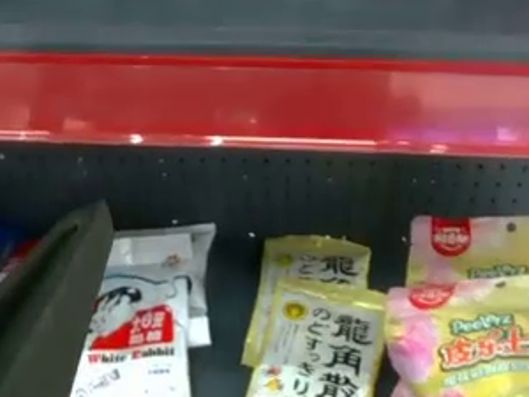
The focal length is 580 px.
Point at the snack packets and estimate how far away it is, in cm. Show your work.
Pixel: (316, 366)
Opposite edges: (262, 345), (378, 373)
Size in pixels = √((378 − 262)² + (373 − 345)²) = 119 px
Actual size ≈ 12.5 cm
Depth = focal length × actual size / size in pixels = 580 × 12.5 / 119 = 60.9 cm
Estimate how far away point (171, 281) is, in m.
0.656
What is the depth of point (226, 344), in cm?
65.0
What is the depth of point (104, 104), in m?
0.267
